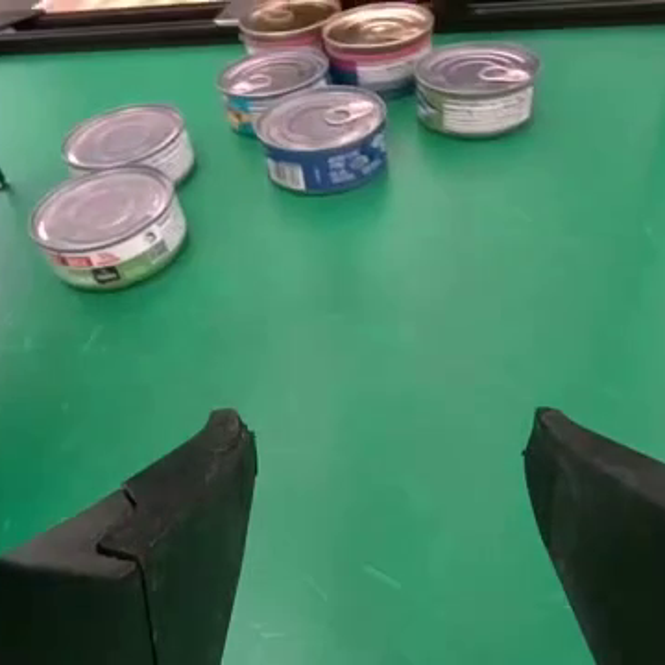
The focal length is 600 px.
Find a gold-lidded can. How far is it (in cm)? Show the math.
Location: (377, 37)
Endpoints: (326, 49), (429, 49)
Apparent span = 429 - 326 = 103 px
Physical span ≈ 7.8 cm
Depth = focal length · physical span / apparent span = 600 · 7.8 / 103 = 45.4 cm
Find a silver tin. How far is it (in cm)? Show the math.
Location: (135, 135)
Endpoints: (70, 136), (191, 145)
Apparent span = √((191 - 70)² + (145 - 136)²) = 121 px
Physical span ≈ 8.8 cm
Depth = focal length · physical span / apparent span = 600 · 8.8 / 121 = 43.6 cm
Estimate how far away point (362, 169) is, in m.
0.386
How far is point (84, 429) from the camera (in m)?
0.282
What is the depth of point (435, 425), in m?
0.258
